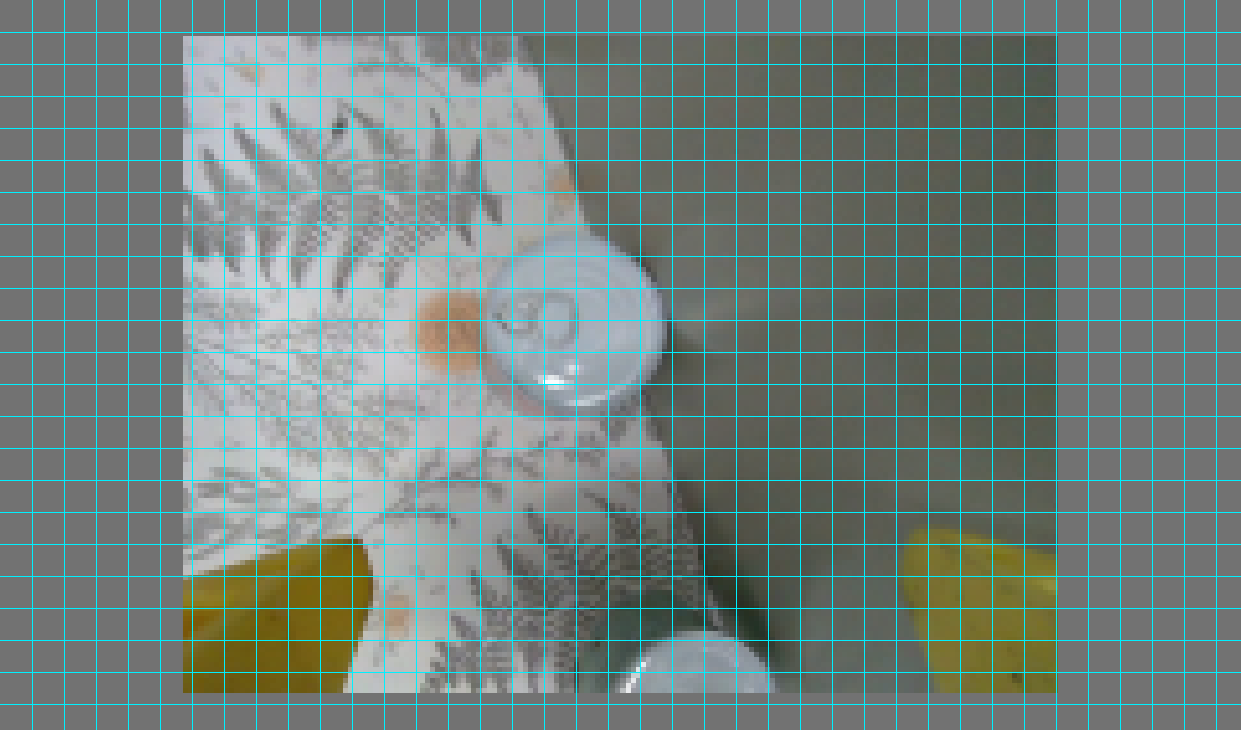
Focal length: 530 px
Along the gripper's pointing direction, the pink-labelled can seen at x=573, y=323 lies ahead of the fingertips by 0.132 m.
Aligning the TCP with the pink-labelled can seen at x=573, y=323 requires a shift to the left.
